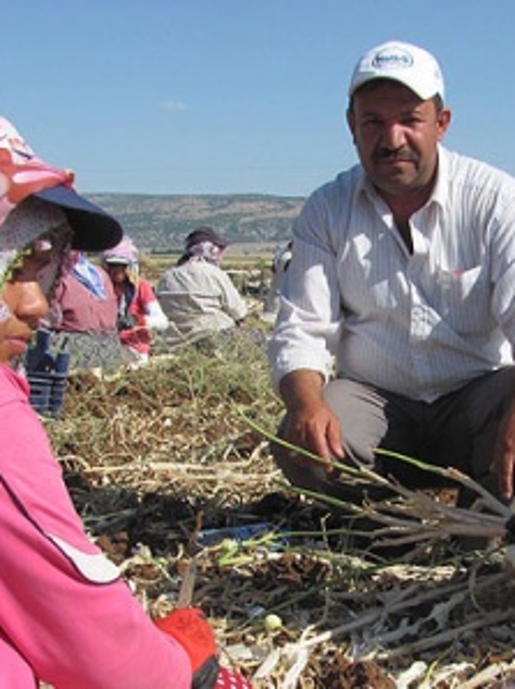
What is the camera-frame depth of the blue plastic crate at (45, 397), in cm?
499.2
